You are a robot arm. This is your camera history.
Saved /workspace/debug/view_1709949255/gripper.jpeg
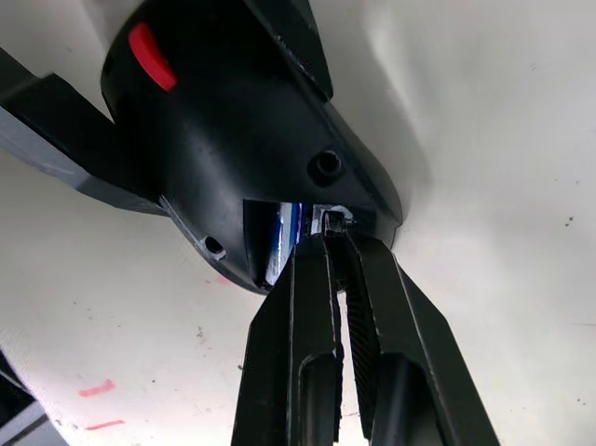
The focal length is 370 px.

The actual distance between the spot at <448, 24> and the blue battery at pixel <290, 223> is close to 70 millimetres.
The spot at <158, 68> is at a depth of 99 millimetres.
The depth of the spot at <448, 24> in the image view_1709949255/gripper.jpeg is 97 millimetres.
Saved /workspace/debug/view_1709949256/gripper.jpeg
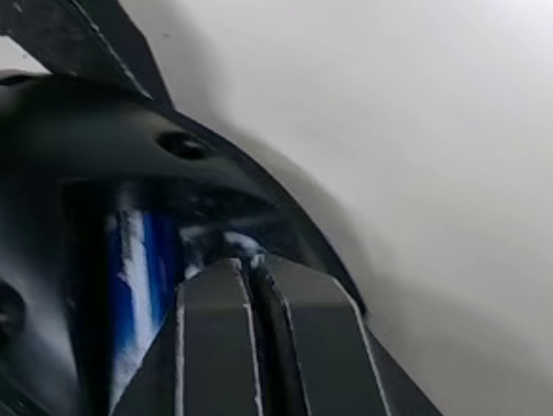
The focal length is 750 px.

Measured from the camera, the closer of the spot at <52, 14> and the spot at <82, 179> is the spot at <82, 179>.
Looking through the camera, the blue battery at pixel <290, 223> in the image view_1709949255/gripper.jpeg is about 110 millimetres away.
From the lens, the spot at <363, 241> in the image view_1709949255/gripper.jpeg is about 92 millimetres away.
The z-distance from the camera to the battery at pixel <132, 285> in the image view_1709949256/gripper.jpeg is 114 millimetres.
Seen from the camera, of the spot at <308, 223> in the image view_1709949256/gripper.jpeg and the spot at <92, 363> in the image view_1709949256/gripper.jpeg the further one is the spot at <308, 223> in the image view_1709949256/gripper.jpeg.
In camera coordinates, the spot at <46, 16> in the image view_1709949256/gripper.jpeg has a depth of 142 millimetres.
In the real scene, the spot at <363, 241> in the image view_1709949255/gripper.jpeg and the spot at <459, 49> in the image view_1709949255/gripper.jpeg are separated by 60 millimetres, point to point.
